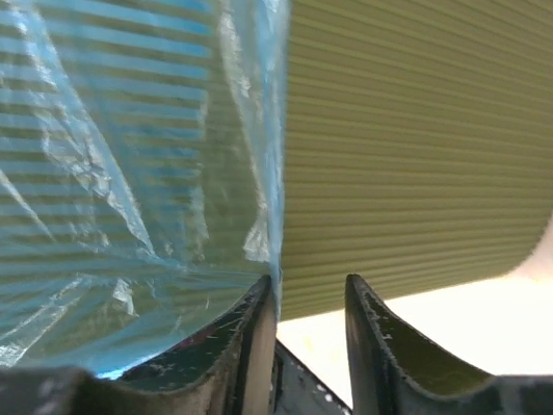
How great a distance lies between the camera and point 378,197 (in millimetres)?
170

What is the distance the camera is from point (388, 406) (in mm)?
60

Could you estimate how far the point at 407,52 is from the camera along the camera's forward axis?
155 mm

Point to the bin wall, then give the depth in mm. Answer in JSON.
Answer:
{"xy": [433, 123], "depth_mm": 169}

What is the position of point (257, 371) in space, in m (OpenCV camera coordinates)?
(-0.004, 0.034, 0.094)

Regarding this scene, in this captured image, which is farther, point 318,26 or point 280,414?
point 280,414

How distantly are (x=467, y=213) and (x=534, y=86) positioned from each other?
63 mm

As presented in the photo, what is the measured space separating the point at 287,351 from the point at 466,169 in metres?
0.390

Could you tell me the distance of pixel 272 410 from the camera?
1.724ft

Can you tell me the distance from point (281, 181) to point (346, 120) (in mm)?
31

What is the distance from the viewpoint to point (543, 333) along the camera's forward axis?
0.759 ft

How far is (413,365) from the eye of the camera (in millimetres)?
74

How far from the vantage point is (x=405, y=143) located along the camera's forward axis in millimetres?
167

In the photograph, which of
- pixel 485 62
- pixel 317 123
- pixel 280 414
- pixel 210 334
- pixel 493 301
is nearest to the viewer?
pixel 210 334

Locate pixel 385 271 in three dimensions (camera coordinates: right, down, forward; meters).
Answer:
(0.046, 0.027, 0.185)

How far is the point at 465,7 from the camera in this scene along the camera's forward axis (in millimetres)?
159

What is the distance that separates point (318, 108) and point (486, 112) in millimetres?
80

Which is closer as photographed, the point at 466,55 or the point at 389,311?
the point at 389,311
